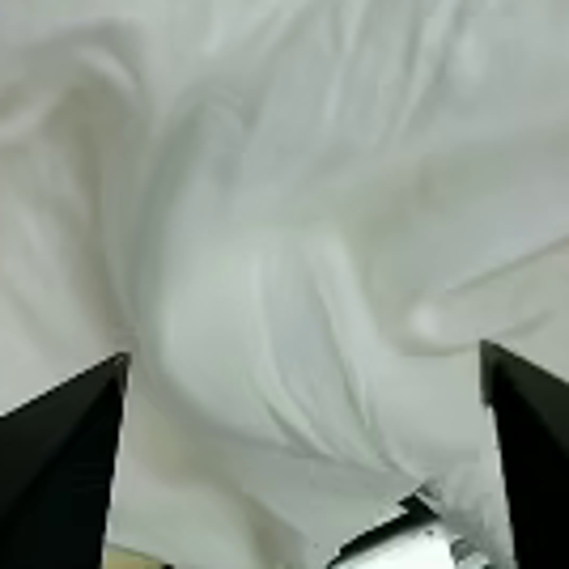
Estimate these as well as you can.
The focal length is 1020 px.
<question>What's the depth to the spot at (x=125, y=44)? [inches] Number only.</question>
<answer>13.8</answer>
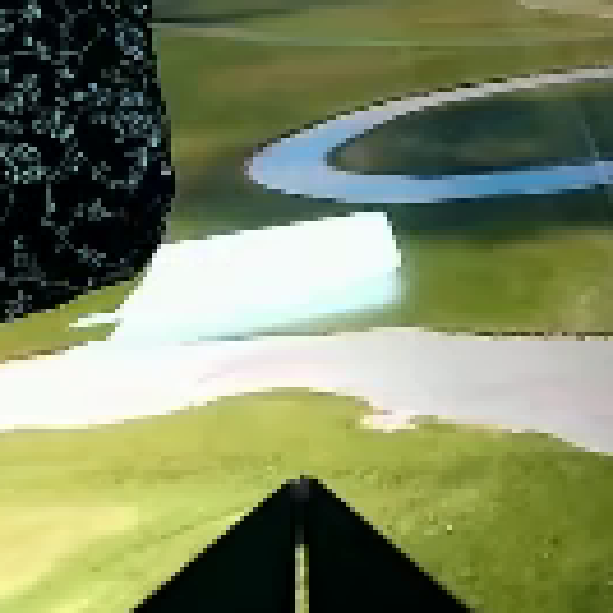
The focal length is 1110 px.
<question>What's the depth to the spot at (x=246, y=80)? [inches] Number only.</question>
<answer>23.2</answer>
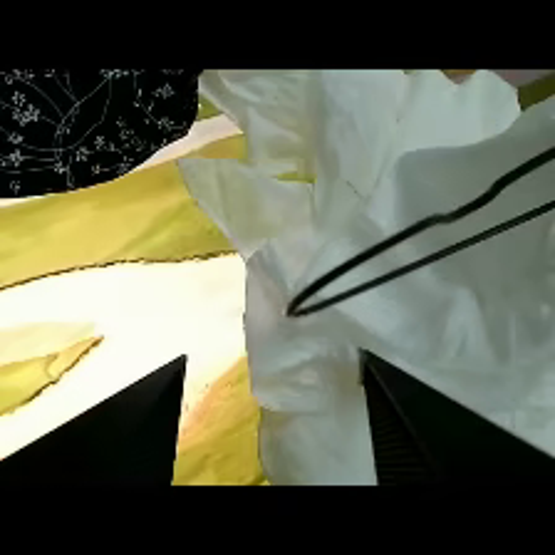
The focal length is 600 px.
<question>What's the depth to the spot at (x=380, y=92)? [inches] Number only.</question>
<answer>18.0</answer>
